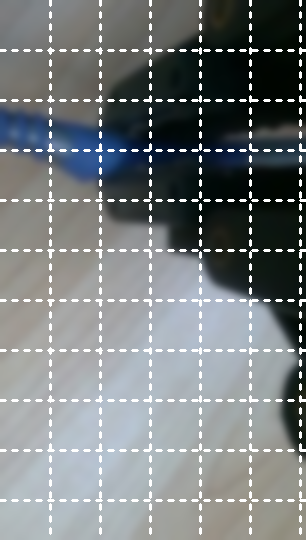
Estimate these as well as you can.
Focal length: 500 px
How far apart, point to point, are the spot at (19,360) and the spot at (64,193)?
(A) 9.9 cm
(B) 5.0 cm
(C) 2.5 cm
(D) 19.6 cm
(B)
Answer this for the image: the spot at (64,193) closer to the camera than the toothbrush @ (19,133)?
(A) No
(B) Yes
(A)
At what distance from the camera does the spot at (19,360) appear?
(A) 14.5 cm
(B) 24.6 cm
(A)
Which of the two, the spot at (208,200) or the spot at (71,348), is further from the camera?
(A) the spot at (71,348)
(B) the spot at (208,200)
(A)
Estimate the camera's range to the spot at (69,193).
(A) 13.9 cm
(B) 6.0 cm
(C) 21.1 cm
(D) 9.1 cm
(A)
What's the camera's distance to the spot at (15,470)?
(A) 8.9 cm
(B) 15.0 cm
(B)
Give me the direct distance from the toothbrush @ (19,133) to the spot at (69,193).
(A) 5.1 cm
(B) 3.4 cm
(A)
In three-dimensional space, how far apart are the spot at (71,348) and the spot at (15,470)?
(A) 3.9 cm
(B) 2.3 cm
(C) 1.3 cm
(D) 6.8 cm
(A)
